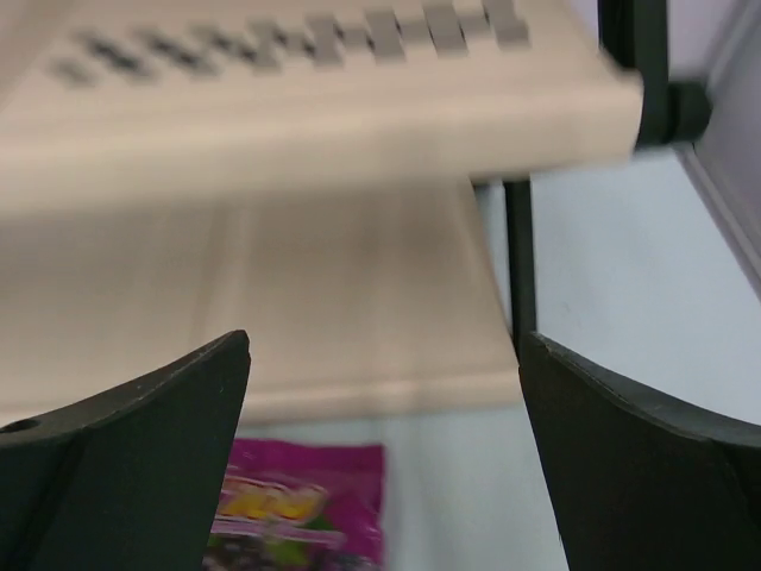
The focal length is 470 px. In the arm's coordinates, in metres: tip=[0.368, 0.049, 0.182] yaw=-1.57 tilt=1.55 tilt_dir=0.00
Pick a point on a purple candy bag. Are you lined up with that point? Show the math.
Purple candy bag: at (300, 506)
Where the gripper would land if lowered straight down: (402, 485)
Offset right in the image ≈ -0.048 m
Offset up in the image ≈ -0.025 m
Image right, in the arm's axes = (cos(yaw), sin(yaw)) = (cos(-1.57), sin(-1.57)) = (0.001, -1.000)
Image up, in the arm's axes = (-sin(yaw), cos(yaw)) = (1.000, 0.001)
Move = offset right · image right + offset up · image up = -0.048 · (0.001, -1.000) + (-0.025) · (1.000, 0.001) = (-0.025, 0.048) m
Target = tip + move = (0.368, 0.049) + (-0.025, 0.048) = (0.343, 0.097) m
Distance to move = √((-0.025)² + 0.048²) = 0.054 m
Lined up (within 0.02 m)? 0.054 ≥ 0.02, so no
